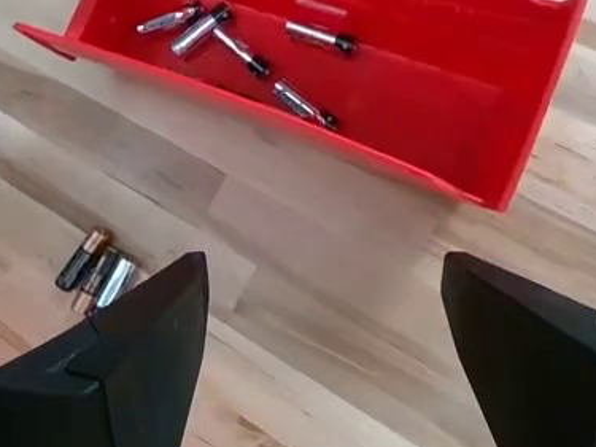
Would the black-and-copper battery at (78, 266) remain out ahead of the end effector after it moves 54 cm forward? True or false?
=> False.
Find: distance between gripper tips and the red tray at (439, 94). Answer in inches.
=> 9.9 in.
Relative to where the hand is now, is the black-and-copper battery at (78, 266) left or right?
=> Left.
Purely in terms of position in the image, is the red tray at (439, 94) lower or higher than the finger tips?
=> Higher.
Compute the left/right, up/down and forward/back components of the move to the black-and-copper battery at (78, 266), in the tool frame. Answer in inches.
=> Left: 6.1 in, down: 4.8 in, forward: 8.6 in.
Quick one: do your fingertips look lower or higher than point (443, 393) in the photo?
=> Higher.
